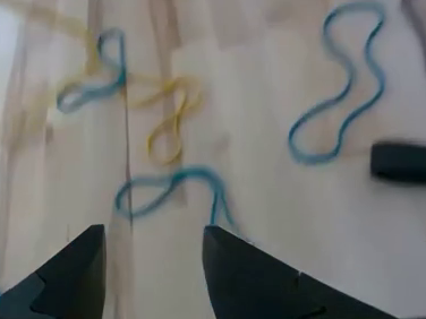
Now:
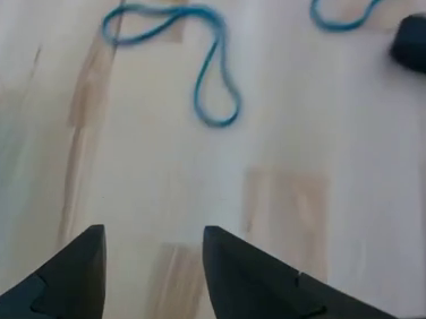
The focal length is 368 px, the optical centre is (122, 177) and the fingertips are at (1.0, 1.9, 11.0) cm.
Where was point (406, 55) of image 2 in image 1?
[386, 172]
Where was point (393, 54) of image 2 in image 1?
[374, 172]
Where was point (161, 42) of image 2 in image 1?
[169, 207]
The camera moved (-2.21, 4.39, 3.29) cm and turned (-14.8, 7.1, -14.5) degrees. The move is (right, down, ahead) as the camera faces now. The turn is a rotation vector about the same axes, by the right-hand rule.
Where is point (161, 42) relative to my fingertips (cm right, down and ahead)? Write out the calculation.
Same point in image 1: (169, 207)
Lens distortion: small
Corrected for the turn = (169, 207) rotated by (14.8, -7.1, 14.5) degrees = (127, 117)
Parallax in y = 117 - 42 = 75 px
Pixels from centre = 117 - 177 = -60 px
Depth = (focal length * move down - pixels from centre * move ahead) / parallax = (368 * 4.39 - (-60) * 3.29) / 75 = (1615.52 - (-197.4)) / 75 = 1812.92 / 75 = 24.2 cm
Right of the camera = (x - centre x) * depth / focal length = (161 - 122) * 24.2 / 368 = 2.6 cm
Down from the camera = (y - centre y) * depth / focal length = (42 - 177) * 24.2 / 368 = -8.9 cm
Offset = (right, down, depth) - fingertips = (2.6, -8.9, 24.2) - (1.0, 1.9, 11.0) = (1.6, -10.8, 13.2) cm
If I closed now, would that point be between the fingertips? no
